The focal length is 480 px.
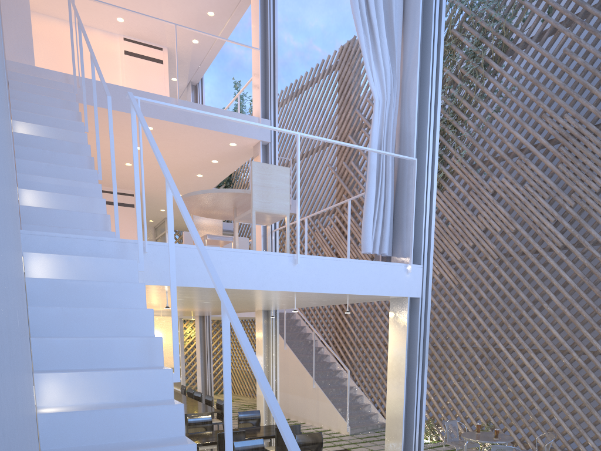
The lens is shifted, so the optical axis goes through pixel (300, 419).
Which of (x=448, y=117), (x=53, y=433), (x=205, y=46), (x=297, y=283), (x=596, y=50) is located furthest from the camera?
(x=205, y=46)

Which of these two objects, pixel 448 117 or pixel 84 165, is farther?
pixel 448 117

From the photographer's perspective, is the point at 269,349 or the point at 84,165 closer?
the point at 84,165

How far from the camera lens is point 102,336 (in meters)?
1.54

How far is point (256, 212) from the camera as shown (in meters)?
2.22

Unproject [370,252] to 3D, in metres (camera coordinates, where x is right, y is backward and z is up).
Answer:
(0.36, -2.48, 0.86)

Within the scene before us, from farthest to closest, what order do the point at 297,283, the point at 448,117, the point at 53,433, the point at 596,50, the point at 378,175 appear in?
the point at 448,117
the point at 596,50
the point at 378,175
the point at 297,283
the point at 53,433

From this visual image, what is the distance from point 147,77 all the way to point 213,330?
380 centimetres

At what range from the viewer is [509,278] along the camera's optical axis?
12.9 feet

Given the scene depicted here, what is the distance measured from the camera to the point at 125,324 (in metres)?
1.56

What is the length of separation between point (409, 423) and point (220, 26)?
13.5ft

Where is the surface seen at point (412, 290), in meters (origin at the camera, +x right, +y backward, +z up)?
(0.58, -2.52, 0.67)

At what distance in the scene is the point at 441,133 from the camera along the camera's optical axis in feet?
14.4

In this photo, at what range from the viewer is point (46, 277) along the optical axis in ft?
5.35

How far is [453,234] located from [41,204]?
342cm

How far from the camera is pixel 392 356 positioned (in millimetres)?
2664

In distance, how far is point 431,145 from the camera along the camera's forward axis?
7.97 feet

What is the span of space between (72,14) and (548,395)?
5144 millimetres

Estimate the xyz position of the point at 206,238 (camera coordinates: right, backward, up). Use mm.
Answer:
(-552, -2828, 1060)

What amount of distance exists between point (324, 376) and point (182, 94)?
11.9 feet

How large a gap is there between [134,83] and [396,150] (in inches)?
135

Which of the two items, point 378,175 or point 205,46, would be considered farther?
point 205,46

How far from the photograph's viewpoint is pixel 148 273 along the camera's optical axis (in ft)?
6.19
